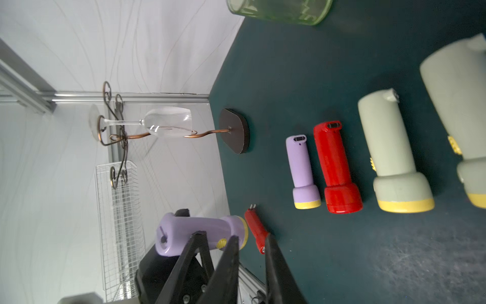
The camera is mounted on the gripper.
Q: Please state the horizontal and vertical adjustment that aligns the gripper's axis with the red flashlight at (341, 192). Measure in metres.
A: 0.124 metres to the right / 0.063 metres down
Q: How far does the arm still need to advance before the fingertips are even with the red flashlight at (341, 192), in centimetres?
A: 11.9 centimetres
